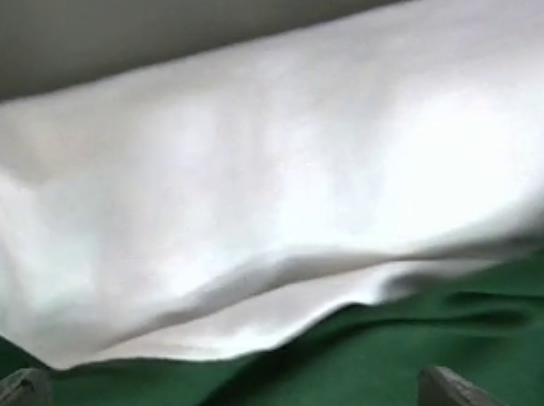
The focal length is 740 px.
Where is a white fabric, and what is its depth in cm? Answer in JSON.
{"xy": [185, 211], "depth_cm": 18.1}
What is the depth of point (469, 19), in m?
0.18
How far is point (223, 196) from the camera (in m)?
0.18
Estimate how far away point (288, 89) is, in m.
0.17
